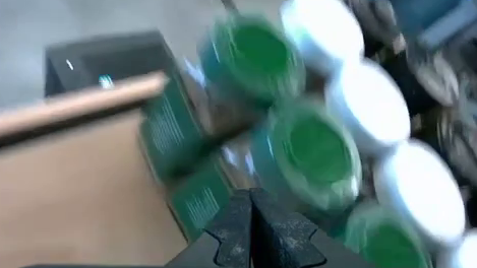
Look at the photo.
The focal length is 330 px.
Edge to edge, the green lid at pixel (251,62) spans 3.9 centimetres.
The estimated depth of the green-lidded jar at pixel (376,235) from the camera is 12.0 centimetres.
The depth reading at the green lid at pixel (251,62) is 13.0 centimetres.
